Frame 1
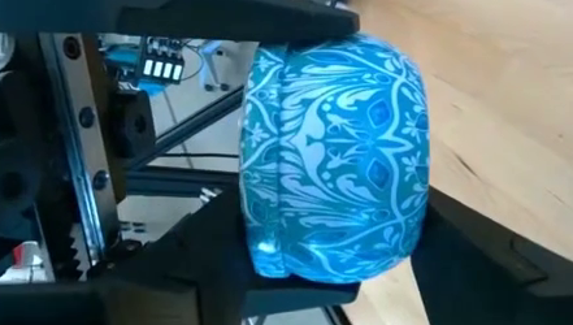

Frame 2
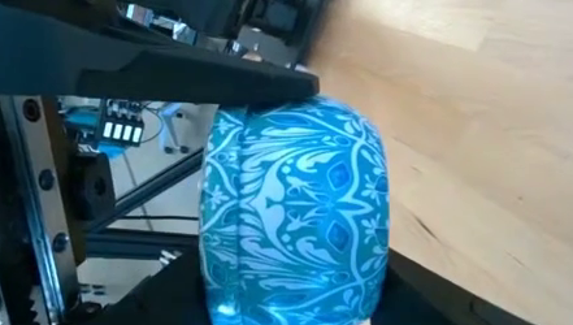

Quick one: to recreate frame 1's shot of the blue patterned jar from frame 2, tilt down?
yes
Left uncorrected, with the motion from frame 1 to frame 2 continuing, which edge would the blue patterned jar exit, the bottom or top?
bottom
